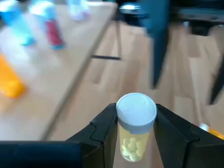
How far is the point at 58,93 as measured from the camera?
18.5cm

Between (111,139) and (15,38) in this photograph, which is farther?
(15,38)

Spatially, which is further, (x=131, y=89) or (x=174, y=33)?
(x=174, y=33)

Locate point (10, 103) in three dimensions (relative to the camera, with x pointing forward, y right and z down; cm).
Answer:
(18.3, -11.5, 2.3)

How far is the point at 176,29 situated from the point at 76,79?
46.0 centimetres

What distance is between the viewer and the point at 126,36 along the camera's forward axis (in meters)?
0.529

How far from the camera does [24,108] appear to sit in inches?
6.92

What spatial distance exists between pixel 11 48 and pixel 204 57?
44.8 centimetres

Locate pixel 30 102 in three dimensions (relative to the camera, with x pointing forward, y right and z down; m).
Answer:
(0.182, -0.093, 0.021)

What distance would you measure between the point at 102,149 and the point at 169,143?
3.6 cm

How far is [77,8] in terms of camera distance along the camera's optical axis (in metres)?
0.303

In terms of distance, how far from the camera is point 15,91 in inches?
7.34

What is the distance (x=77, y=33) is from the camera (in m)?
0.275

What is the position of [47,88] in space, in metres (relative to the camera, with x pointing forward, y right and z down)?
(0.192, -0.077, 0.006)

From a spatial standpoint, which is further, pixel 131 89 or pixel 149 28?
pixel 131 89

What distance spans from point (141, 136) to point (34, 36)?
26.6 centimetres

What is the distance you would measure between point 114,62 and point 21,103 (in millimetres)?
291

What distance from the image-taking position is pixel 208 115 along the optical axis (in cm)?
29.5

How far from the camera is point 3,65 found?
0.165 metres

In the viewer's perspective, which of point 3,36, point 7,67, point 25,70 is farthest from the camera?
point 3,36

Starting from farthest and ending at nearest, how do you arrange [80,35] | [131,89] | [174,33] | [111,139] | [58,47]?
[174,33] > [131,89] > [80,35] > [58,47] > [111,139]

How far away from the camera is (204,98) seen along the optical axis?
324 mm

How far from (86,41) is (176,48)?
0.311 meters
